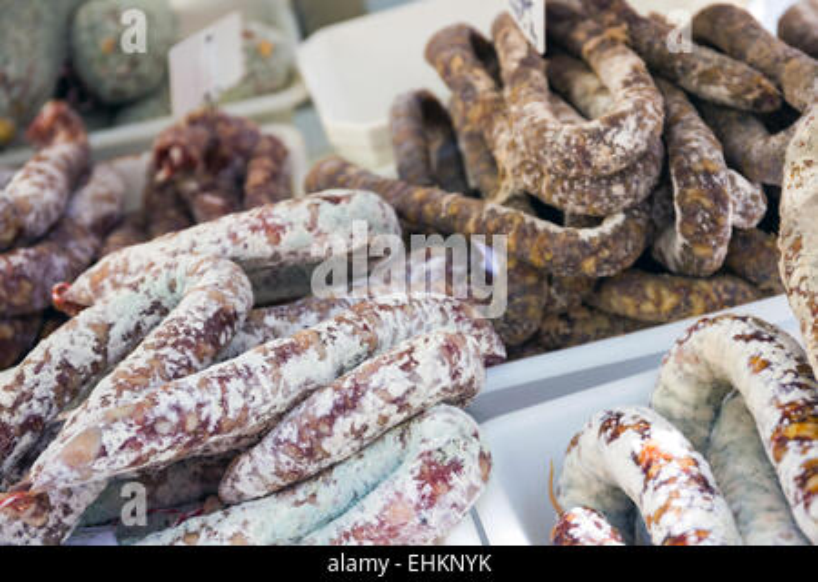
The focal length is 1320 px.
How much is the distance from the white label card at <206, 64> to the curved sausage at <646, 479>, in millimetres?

435 millimeters

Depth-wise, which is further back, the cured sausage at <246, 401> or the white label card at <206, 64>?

the white label card

